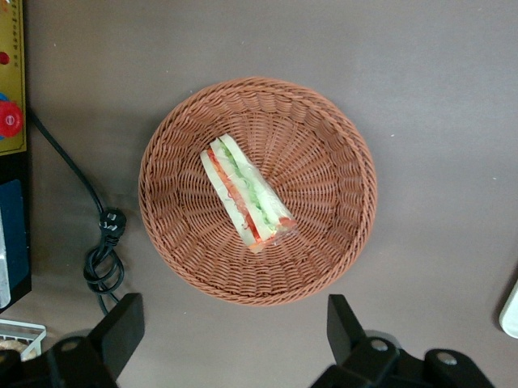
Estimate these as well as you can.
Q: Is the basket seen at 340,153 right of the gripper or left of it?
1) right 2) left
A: 1) right
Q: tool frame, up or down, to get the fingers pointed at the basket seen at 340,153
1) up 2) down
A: 1) up
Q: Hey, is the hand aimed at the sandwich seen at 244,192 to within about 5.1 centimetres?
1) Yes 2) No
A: 1) Yes
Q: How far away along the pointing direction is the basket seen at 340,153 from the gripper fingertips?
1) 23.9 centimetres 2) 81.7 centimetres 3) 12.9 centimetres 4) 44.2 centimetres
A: 1) 23.9 centimetres
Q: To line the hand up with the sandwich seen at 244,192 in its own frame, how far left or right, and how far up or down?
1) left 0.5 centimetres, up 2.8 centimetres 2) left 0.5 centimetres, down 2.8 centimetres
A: 1) left 0.5 centimetres, up 2.8 centimetres
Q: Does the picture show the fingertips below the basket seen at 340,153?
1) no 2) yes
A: 2) yes
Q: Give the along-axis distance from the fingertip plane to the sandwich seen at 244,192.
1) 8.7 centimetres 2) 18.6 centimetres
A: 2) 18.6 centimetres
